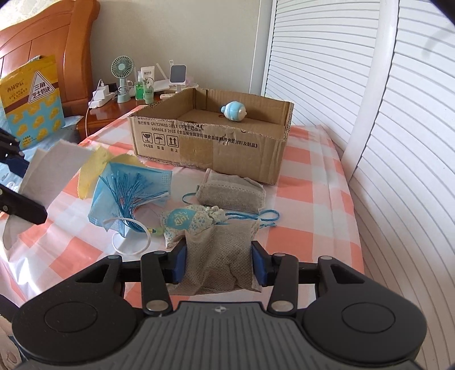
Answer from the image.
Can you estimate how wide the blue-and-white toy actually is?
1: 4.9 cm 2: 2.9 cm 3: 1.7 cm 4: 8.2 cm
1: 4.9 cm

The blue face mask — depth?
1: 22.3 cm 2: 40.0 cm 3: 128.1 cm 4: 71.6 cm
1: 22.3 cm

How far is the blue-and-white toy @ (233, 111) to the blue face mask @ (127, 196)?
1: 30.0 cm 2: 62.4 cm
1: 30.0 cm

